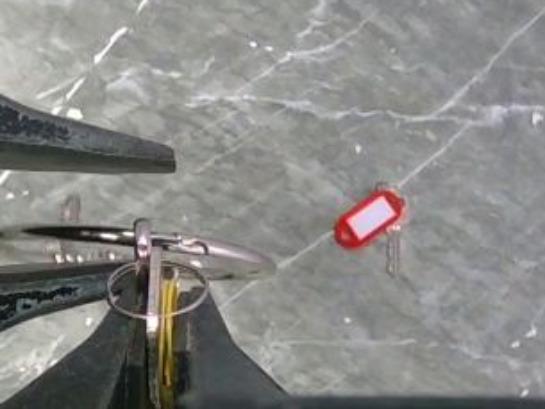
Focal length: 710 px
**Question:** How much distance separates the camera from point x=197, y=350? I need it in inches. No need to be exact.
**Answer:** 4 inches

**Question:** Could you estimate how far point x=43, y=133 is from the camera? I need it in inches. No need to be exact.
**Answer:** 5 inches

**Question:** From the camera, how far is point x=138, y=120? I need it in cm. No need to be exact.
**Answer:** 41 centimeters

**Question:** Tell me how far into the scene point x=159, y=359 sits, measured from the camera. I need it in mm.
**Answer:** 101 millimeters

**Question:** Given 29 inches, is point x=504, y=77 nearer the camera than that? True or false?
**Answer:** True

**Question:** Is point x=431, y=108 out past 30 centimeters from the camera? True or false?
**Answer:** True

